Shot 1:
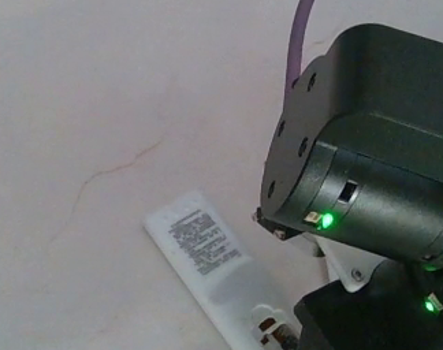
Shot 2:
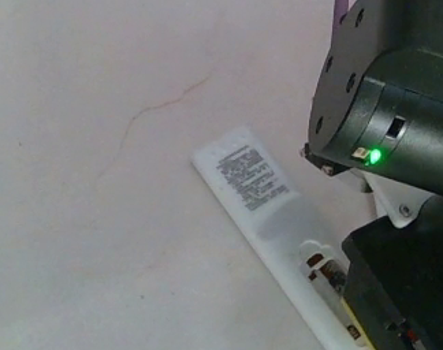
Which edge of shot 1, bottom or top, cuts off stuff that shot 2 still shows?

bottom

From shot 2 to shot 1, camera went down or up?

up

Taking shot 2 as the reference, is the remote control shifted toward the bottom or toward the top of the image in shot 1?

toward the bottom

